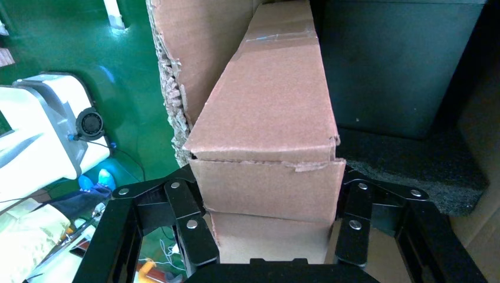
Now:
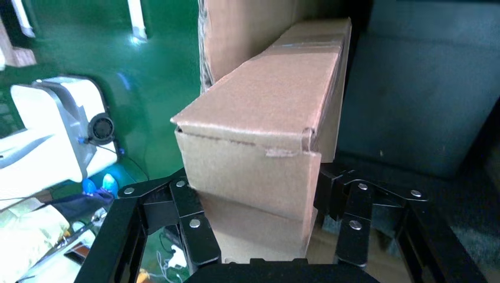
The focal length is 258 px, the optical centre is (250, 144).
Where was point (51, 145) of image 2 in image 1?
[41, 144]
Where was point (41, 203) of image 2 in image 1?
[39, 203]
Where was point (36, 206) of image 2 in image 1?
[34, 207]
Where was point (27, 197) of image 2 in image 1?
[24, 198]
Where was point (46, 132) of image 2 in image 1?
[34, 132]
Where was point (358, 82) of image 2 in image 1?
[329, 51]
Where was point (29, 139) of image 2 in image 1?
[17, 140]
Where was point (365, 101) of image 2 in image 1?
[337, 70]
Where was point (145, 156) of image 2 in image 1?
[138, 148]
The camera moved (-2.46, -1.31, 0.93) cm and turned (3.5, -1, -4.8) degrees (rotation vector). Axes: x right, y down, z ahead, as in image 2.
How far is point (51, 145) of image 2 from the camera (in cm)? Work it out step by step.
In image 1: (41, 144)
Lens distortion: small
With the camera's turn undone = (41, 144) rotated by (-3.5, 1, 4.8) degrees = (48, 143)
Shift in x = 48 - 51 = -3 px, too small to triangulate
Depth by eye: about 147.0 cm
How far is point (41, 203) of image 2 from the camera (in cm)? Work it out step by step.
In image 1: (39, 203)
Lens distortion: small
With the camera's turn undone = (39, 203) rotated by (-3.5, 1, 4.8) degrees = (39, 201)
Shift in x = 39 - 41 = -2 px, too small to triangulate
Depth by eye: about 157.2 cm
